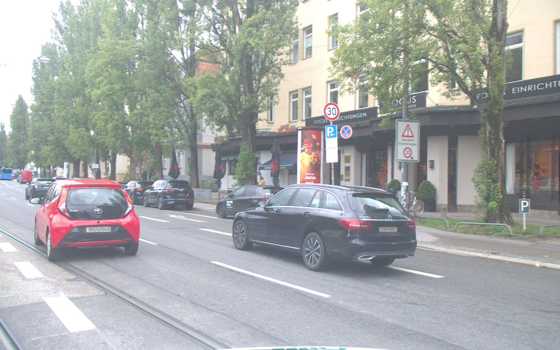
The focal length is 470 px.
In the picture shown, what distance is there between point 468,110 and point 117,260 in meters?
17.7

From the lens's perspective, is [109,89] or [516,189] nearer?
[516,189]

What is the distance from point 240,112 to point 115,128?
724 inches

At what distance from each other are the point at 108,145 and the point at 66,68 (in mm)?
34458

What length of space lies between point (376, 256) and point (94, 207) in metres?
4.96

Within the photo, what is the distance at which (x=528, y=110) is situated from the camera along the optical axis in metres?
19.3

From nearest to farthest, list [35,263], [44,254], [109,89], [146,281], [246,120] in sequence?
[146,281] → [35,263] → [44,254] → [246,120] → [109,89]

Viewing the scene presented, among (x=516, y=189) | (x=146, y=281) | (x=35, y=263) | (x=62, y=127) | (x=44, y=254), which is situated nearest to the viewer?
(x=146, y=281)

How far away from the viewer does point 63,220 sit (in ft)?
26.7

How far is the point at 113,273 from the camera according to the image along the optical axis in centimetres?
780

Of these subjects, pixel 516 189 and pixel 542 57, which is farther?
pixel 516 189

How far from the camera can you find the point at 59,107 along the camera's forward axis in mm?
70501

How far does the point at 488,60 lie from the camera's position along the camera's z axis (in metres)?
15.9

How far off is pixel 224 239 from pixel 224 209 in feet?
26.1

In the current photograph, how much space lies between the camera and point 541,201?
20.1 metres

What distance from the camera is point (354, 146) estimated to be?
99.0 ft

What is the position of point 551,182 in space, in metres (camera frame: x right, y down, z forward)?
(12.10, 0.46, 21.33)

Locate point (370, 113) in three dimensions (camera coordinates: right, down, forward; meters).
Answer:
(5.01, -3.25, 27.48)

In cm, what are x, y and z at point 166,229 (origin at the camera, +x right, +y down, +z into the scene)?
(-369, 170, 1468)

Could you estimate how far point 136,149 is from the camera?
139 feet

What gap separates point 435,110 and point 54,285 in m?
19.4

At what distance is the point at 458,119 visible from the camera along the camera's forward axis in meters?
21.6

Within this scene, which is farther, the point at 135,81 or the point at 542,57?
the point at 135,81
